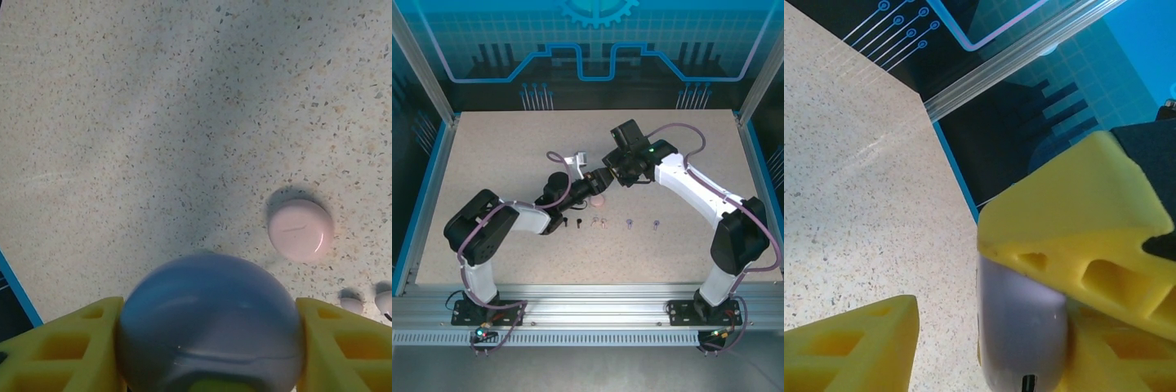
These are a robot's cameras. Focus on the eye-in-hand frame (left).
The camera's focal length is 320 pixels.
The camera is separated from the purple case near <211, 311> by 7.4 cm.
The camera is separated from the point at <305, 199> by 24.3 cm.
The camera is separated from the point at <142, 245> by 37.2 cm.
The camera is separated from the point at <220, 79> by 25.9 cm.
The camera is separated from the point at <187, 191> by 31.1 cm.
